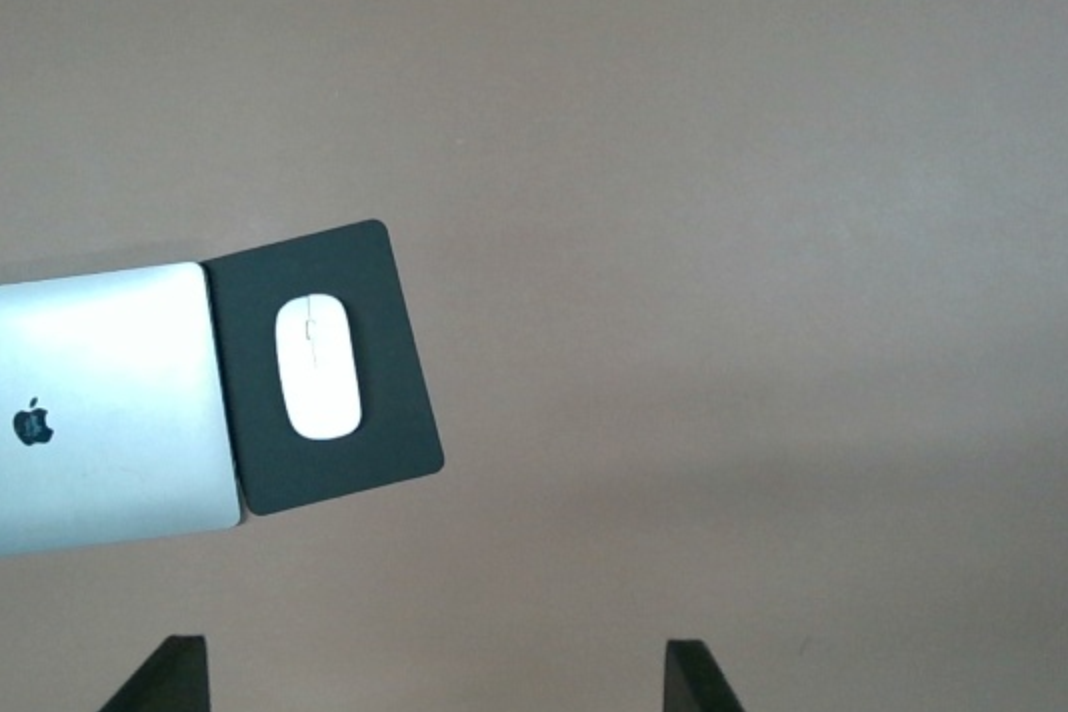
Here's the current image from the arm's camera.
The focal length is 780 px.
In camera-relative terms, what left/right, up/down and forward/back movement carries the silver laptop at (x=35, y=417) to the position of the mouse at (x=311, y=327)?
21.5 centimeters to the right, 7.0 centimeters up, 0.1 centimeters forward
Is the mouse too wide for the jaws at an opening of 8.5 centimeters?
No
